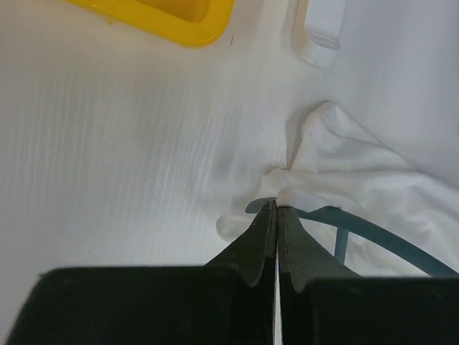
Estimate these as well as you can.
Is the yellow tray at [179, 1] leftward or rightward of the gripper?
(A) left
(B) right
(A) left
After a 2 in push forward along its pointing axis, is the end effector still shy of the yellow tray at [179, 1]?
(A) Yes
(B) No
(A) Yes
